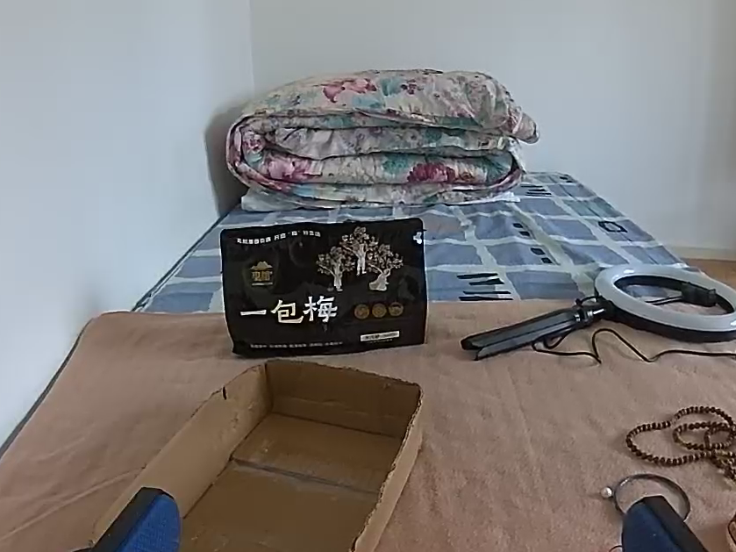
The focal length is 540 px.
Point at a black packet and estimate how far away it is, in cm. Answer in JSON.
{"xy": [342, 286], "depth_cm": 61.8}
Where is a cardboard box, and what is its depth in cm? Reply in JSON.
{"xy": [284, 476], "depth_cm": 44.4}
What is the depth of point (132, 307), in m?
0.824
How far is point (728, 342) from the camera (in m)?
0.642
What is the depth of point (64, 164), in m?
0.604
